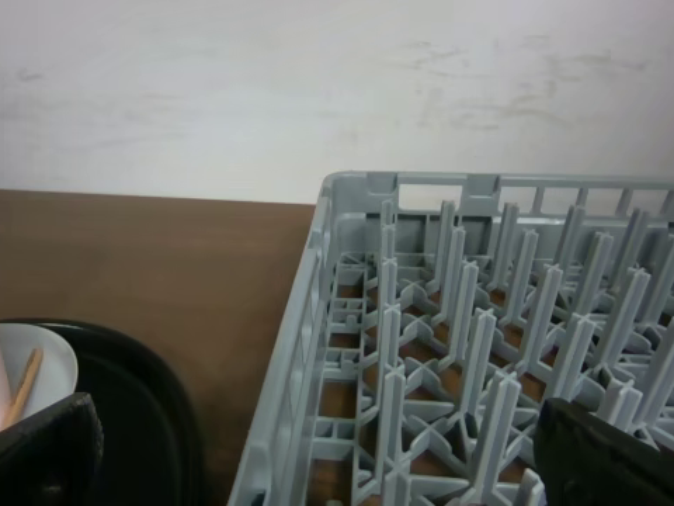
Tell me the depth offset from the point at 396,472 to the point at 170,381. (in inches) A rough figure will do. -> 3
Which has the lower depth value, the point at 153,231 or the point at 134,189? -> point at 153,231
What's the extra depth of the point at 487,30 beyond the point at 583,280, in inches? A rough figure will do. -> 5
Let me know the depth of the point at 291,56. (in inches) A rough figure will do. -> 22
